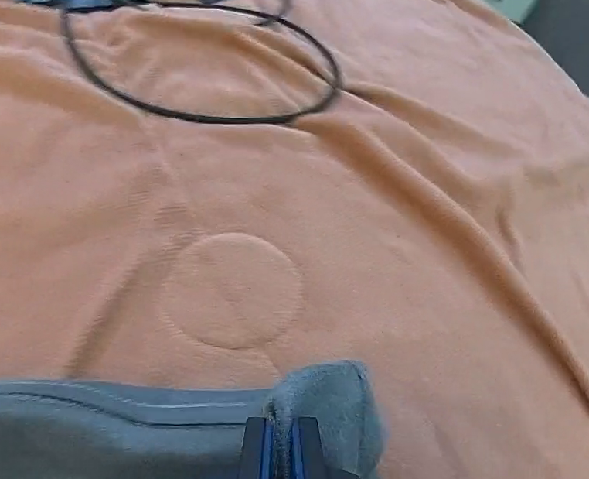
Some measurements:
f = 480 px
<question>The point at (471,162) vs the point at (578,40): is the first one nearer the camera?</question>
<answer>yes</answer>
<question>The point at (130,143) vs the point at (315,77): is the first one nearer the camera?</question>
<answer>yes</answer>
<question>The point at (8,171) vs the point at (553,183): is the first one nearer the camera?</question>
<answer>yes</answer>
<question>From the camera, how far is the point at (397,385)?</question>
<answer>Estimated at 17.5 centimetres.</answer>
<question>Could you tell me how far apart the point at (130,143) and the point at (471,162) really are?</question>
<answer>About 18.6 centimetres apart.</answer>
